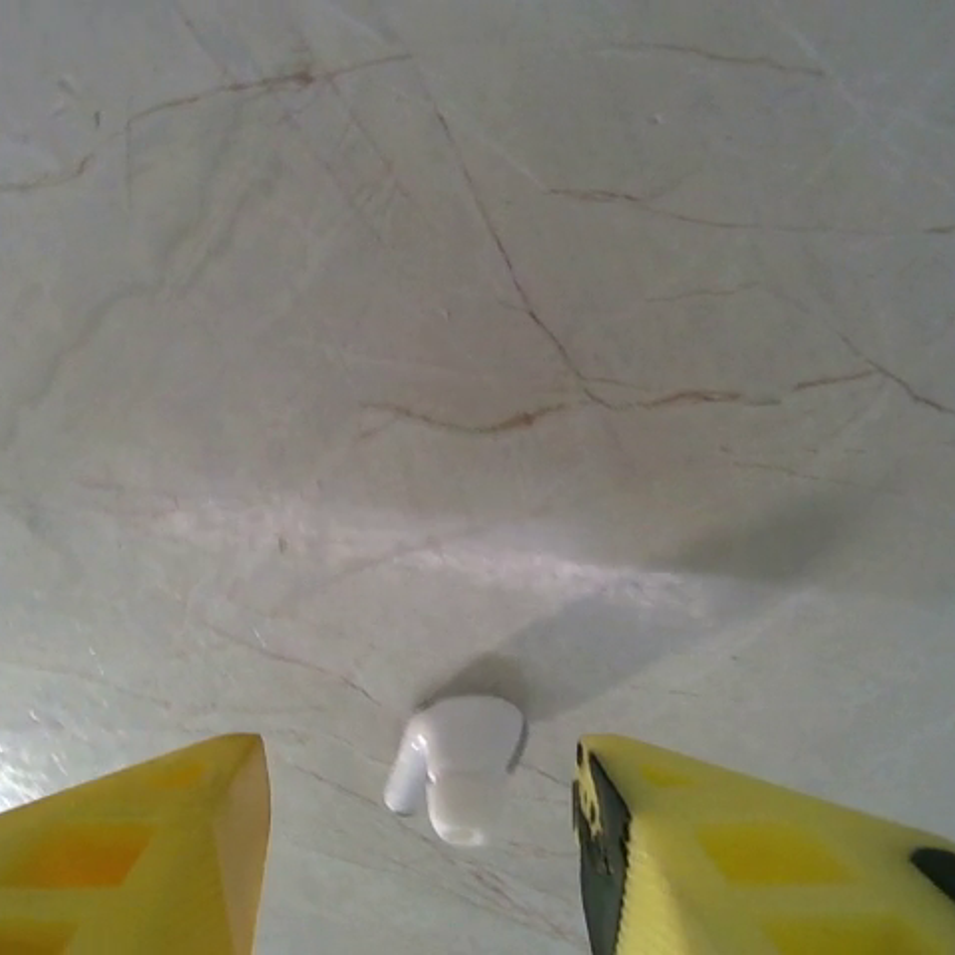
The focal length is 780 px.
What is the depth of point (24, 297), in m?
0.123
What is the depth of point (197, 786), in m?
0.076
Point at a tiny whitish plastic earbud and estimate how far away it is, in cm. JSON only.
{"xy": [456, 764], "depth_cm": 12.6}
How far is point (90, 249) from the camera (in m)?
0.117
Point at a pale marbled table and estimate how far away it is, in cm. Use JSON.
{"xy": [575, 299], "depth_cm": 10.4}
